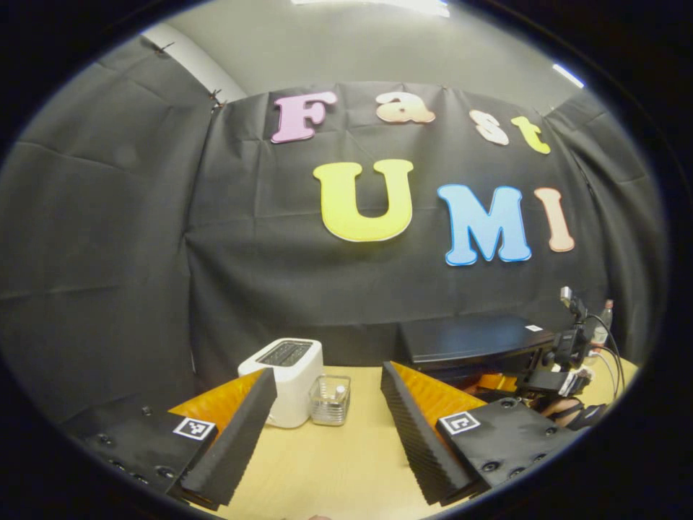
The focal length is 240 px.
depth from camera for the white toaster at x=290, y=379 13.5 inches
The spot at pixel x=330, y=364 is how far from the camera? 27.9 inches
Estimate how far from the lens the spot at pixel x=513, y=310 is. 26.2 inches
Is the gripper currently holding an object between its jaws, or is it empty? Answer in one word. Empty
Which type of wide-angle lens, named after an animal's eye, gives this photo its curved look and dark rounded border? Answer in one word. Fisheye
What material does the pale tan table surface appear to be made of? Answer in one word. Wood
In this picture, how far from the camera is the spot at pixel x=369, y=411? 17.0 inches
